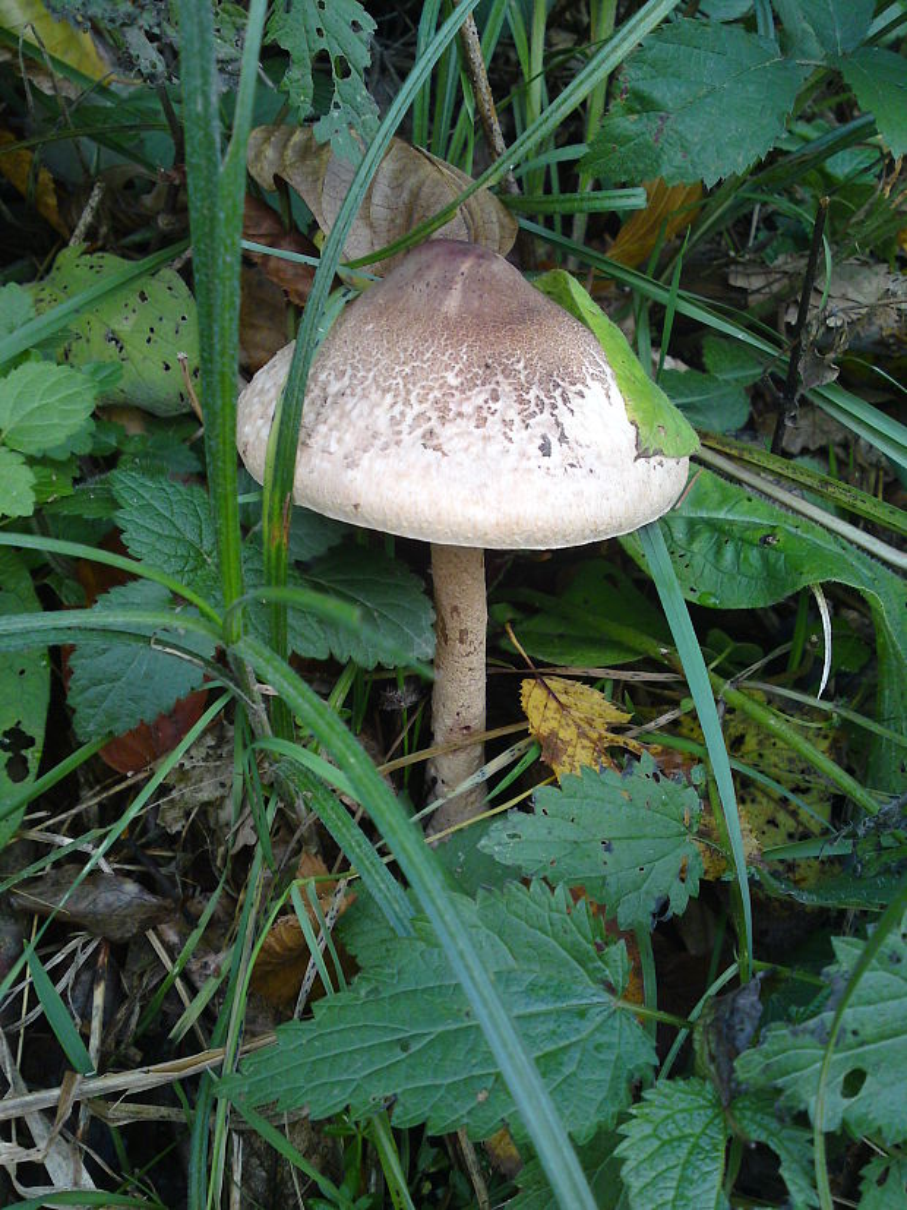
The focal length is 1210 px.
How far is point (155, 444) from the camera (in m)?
0.298
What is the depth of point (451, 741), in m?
0.294
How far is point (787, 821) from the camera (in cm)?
29.4
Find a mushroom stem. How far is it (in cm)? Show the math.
Position in the image: (458, 678)
Opposite edges: (455, 821), (461, 546)
Size in pixels = √((461 - 455)² + (821 - 546)²) = 275 px
True size ≈ 6.6 cm
Distance = focal length · true size / size in pixels = 1210 · 6.6 / 275 = 29.0 cm
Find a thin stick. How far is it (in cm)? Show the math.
Position in the image: (800, 332)
Opposite edges: (777, 452), (824, 198)
Size in pixels = √((824 - 777)² + (452 - 198)²) = 258 px
True size ≈ 6.6 cm
Distance = focal length · true size / size in pixels = 1210 · 6.6 / 258 = 31.0 cm
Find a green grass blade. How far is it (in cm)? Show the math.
Position in the image: (704, 710)
Opposite edges: (656, 521), (748, 969)
Size in pixels = √((748 - 656)² + (969 - 521)²) = 457 px
True size ≈ 9.9 cm
Distance = focal length · true size / size in pixels = 1210 · 9.9 / 457 = 26.2 cm
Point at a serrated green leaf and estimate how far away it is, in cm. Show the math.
Position in the image: (446, 1038)
Opposite edges: (224, 1081), (622, 988)
Size in pixels = √((622 - 224)² + (1081 - 988)²) = 409 px
True size ≈ 6.9 cm
Distance = focal length · true size / size in pixels = 1210 · 6.9 / 409 = 20.4 cm
